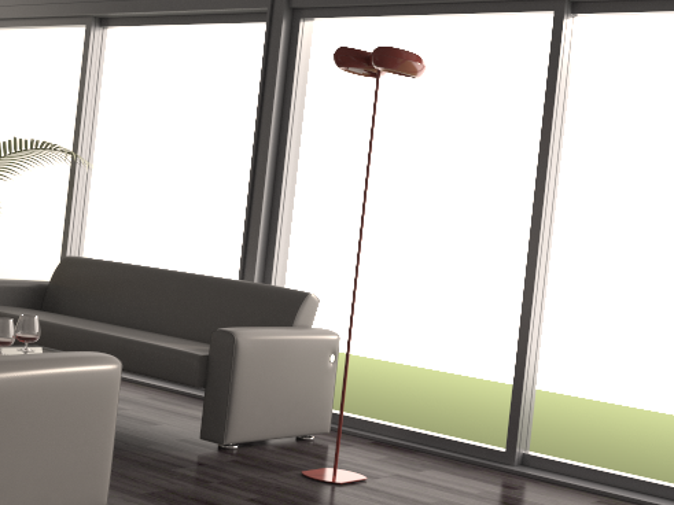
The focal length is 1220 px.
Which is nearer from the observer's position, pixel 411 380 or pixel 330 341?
pixel 330 341

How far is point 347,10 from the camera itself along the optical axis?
6.49 metres

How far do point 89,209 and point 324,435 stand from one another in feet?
14.9

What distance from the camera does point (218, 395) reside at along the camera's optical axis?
17.6ft

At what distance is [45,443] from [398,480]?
1.99 meters

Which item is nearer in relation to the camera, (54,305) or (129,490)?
(129,490)

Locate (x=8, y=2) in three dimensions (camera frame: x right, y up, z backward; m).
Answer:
(-2.22, 1.70, -8.04)

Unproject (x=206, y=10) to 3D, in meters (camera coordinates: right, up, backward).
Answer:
(-0.76, 1.41, -7.01)

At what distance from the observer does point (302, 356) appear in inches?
227

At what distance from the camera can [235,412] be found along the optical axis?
17.7 ft

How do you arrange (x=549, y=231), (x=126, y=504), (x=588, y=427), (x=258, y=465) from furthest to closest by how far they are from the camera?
(x=588, y=427), (x=549, y=231), (x=258, y=465), (x=126, y=504)

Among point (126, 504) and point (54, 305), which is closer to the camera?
point (126, 504)

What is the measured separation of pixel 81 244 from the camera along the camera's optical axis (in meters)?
7.76

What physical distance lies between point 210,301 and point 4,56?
152 inches

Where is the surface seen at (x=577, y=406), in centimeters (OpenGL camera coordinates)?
(164, -106, -859)

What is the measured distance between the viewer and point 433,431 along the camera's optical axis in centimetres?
670

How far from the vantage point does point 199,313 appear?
6.26 meters

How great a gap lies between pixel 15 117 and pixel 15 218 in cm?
80

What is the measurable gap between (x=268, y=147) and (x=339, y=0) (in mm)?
877

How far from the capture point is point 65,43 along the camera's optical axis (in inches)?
378

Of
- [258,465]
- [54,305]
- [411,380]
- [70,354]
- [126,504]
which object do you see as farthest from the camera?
[411,380]

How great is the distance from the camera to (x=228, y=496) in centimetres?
454

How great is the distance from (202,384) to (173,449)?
0.32 metres
